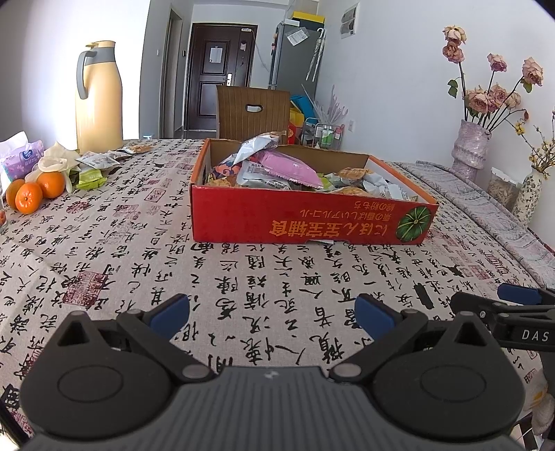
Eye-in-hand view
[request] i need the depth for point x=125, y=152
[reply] ~54.4 centimetres
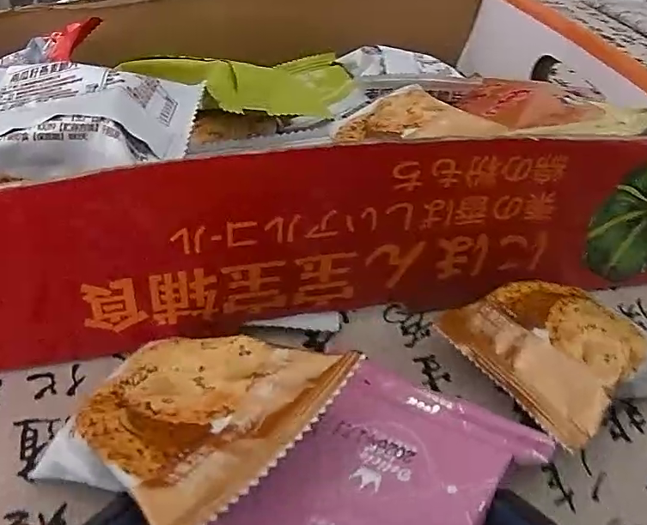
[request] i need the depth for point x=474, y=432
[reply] ~14.7 centimetres
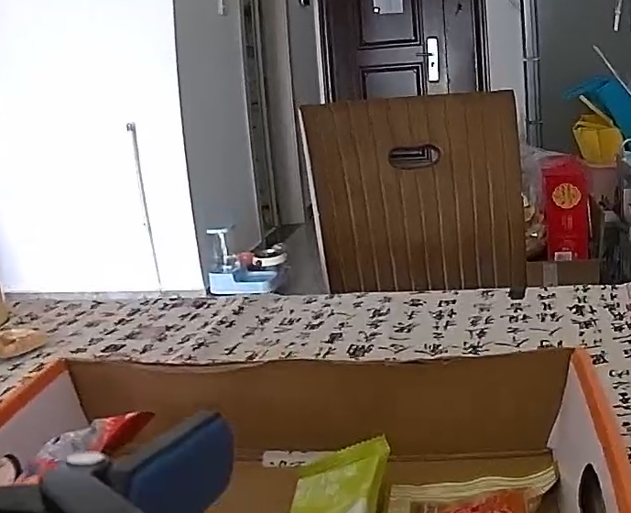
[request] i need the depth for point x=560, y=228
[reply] ~176.9 centimetres
